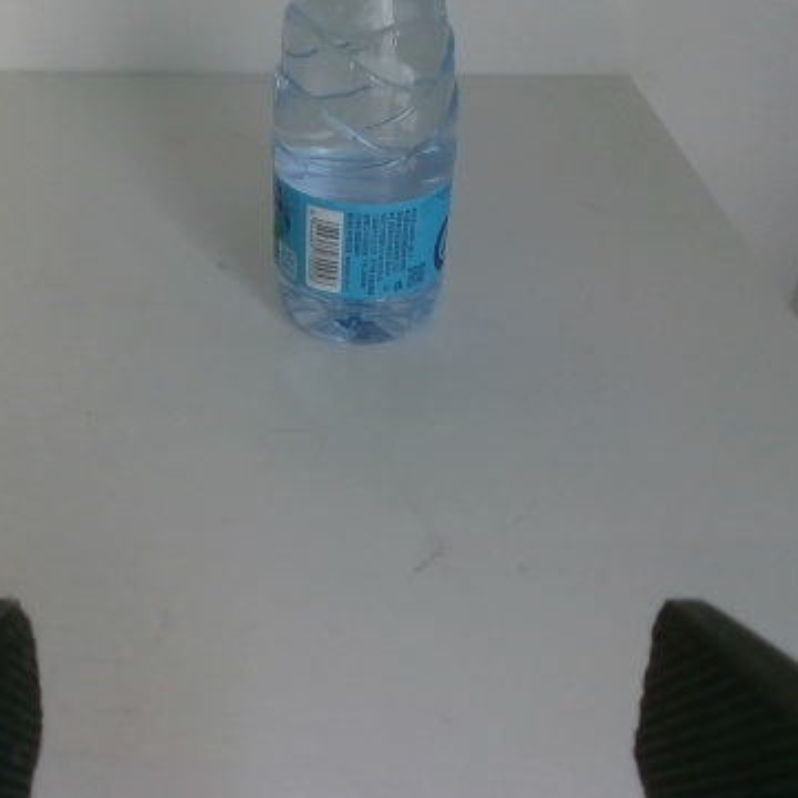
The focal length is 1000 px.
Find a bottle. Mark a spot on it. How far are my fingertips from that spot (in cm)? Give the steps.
Where the fingertips would meet: pixel (347, 664), depth ~ 11.9 cm
Bottle: pixel (364, 85), depth ~ 32.0 cm
Ahead = object depth - fingertip depth = 32.0 - 11.9 = 20.1 cm
Right of the fingertips ~ 1.6 cm
Down from the fingertips ~ -13.1 cm
Total distance = sqrt(ahead**2 + right**2 + down**2) = sqrt(20.1**2 + 1.6**2 + (-13.1)**2) = 24.0 cm
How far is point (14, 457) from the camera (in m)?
0.32
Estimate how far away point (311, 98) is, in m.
0.33
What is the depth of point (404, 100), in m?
0.32
